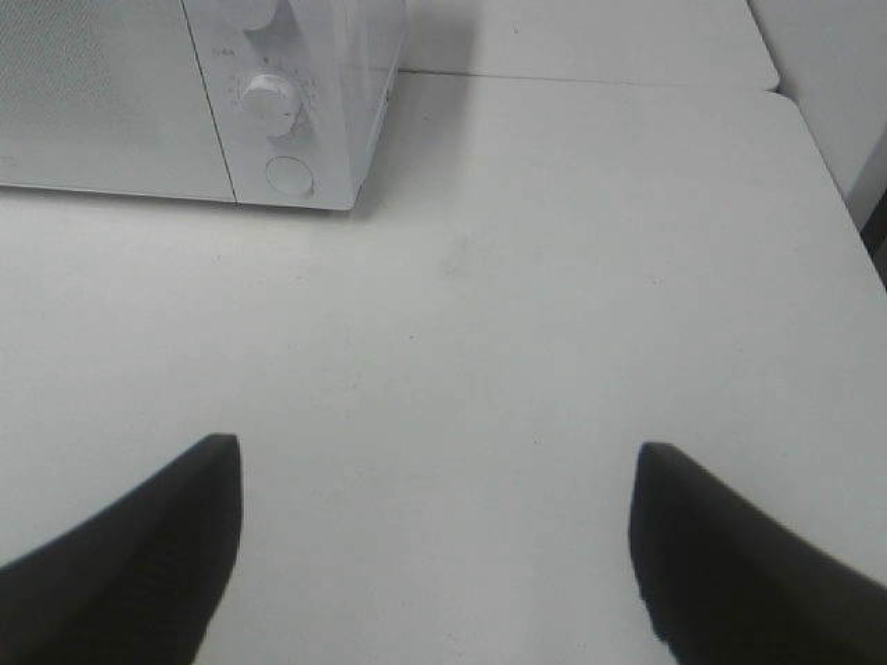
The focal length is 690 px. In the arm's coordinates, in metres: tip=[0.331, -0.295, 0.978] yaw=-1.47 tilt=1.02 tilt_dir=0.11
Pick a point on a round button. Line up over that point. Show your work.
Round button: at (291, 176)
Where the gripper would land: below the image
Offset right in the image ≈ -0.107 m
Offset up in the image ≈ 0.342 m
Image right, in the arm's axes = (cos(yaw), sin(yaw)) = (cos(-1.47), sin(-1.47)) = (0.101, -0.995)
Image up, in the arm's axes = (-sin(yaw), cos(yaw)) = (0.995, 0.101)
Move = offset right × image right + offset up × image up = -0.107 × (0.101, -0.995) + 0.342 × (0.995, 0.101) = (0.329, 0.141) m
Target = tip + move = (0.331, -0.295) + (0.329, 0.141) = (0.660, -0.154) m
Distance to move = √(0.329² + 0.141²) = 0.358 m
Lined up before the move (within 0.02 m)? 0.358 ≥ 0.02, so no
